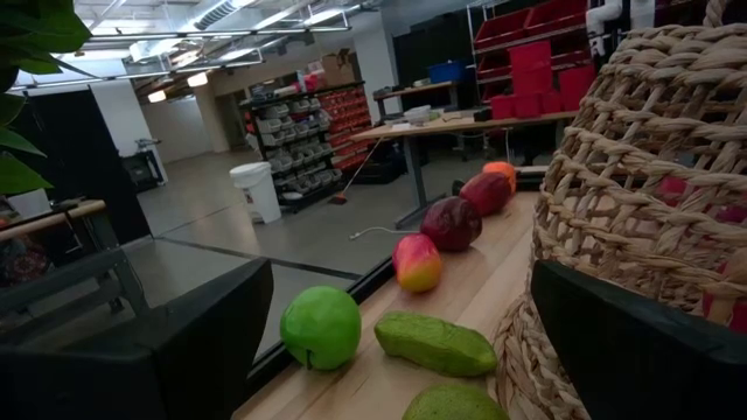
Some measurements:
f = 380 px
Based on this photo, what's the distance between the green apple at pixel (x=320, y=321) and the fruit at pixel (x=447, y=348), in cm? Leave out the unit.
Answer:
12.1
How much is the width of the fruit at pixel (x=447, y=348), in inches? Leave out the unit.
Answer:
1.7
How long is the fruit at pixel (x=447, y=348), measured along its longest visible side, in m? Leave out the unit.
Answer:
0.116
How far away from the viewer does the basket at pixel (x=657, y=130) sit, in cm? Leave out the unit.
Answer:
18.4
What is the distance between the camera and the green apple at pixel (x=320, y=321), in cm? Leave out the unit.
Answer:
36.1
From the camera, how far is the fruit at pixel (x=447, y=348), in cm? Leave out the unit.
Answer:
32.7
